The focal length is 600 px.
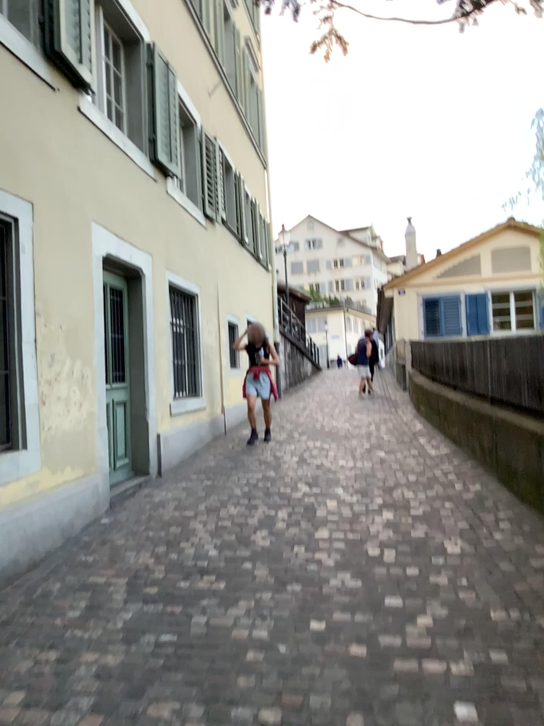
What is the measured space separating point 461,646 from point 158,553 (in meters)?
2.03

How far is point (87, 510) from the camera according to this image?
4.53 meters

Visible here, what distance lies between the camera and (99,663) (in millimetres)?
2566

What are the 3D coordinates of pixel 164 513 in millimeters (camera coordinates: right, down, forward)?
(-860, 1277, 4867)

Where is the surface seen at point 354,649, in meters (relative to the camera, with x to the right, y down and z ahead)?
(0.37, 1.30, 2.66)

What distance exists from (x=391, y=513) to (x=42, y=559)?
2617 millimetres

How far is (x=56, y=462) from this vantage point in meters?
4.09

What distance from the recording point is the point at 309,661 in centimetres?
258

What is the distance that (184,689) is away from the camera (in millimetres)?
2418

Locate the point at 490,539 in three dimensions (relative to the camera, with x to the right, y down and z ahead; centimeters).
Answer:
(146, 122, 401)

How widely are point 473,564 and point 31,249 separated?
3.34 m

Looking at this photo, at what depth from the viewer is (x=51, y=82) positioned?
4.13m

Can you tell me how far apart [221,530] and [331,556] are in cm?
93

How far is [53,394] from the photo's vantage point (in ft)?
13.5

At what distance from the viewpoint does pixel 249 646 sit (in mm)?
2697

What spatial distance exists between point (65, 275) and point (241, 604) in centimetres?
257

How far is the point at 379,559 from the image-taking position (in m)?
3.85
